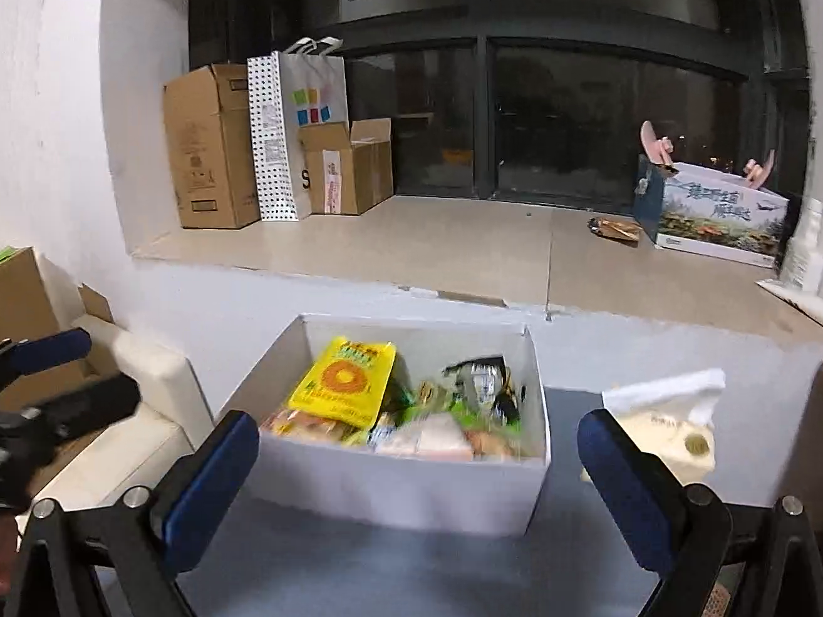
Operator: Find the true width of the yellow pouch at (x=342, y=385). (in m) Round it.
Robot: That'd be about 0.08m.
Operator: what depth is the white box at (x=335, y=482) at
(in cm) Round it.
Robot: I'd estimate 30cm.
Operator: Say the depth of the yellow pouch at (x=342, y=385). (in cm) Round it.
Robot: Depth: 37cm.
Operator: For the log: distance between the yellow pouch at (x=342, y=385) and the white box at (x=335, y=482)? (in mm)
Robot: Best guess: 101mm.
